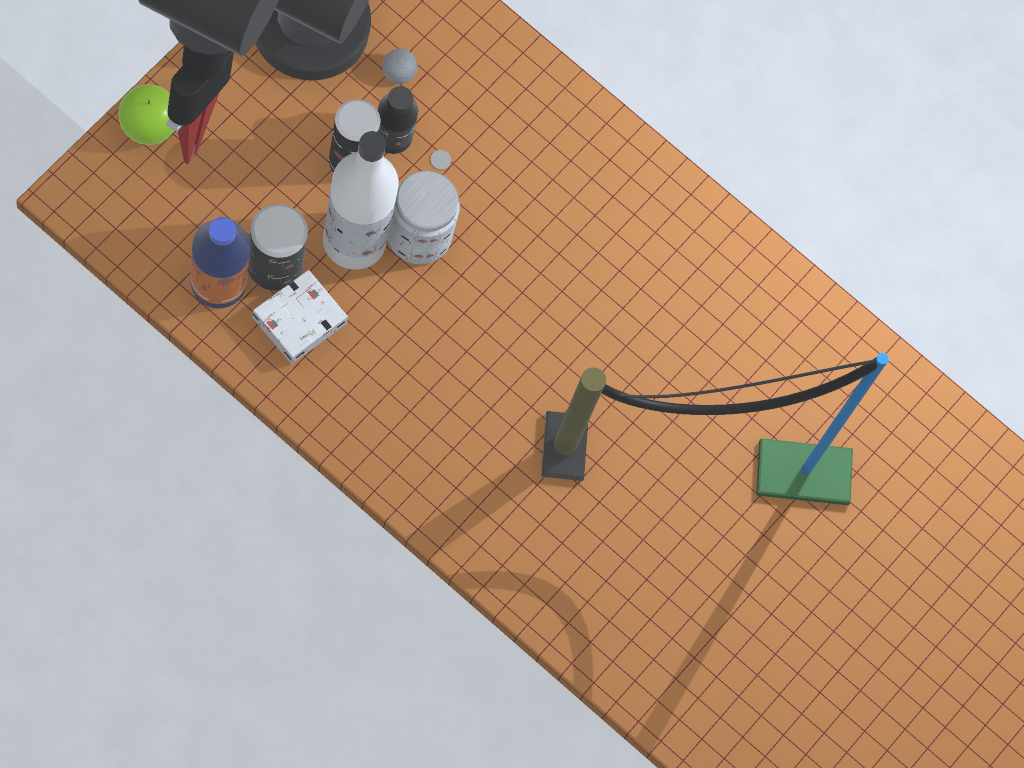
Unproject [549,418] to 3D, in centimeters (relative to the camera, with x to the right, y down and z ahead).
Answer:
(4.4, 4.1, 381.0)

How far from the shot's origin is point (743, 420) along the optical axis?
3.853m

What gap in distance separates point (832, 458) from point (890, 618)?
0.661ft

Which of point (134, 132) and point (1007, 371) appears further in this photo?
point (1007, 371)

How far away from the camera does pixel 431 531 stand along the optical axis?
12.358ft

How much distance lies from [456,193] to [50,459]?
3.223ft

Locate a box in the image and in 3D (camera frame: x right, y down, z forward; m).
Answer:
(300, 316), at (-0.249, -0.079, 3.802)

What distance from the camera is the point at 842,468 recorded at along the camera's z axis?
12.573 feet

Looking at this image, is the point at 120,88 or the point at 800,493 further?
the point at 120,88

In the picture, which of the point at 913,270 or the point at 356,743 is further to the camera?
the point at 913,270

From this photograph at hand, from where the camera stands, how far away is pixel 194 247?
3.710 meters

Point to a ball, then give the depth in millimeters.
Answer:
[399, 66], 3902 millimeters

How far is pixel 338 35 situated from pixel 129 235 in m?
0.345

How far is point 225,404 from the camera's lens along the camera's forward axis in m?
4.552

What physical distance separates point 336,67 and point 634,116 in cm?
37.0

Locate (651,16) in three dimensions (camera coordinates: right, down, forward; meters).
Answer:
(0.208, -0.547, 4.815)

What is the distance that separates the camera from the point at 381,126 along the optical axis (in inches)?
151.61

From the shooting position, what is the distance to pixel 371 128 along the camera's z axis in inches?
148.49

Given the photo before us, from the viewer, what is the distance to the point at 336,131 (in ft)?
12.403
